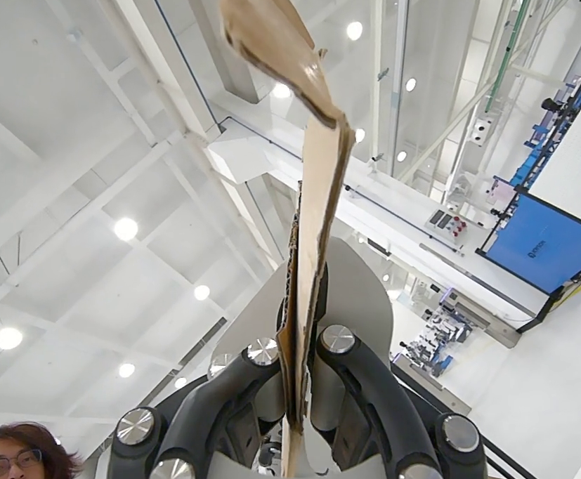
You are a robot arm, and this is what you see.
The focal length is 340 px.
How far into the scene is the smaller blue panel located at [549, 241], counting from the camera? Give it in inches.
Roughly 127.3 inches.
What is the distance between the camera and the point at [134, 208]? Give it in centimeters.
Maybe 362.8 centimeters.
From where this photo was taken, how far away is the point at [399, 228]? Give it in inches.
Approximately 148.2 inches.
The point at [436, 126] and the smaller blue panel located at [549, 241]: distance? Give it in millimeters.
Approximately 3329 millimeters.
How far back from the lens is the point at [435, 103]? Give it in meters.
Its depth is about 5.723 meters.
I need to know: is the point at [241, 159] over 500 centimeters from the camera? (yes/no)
No.
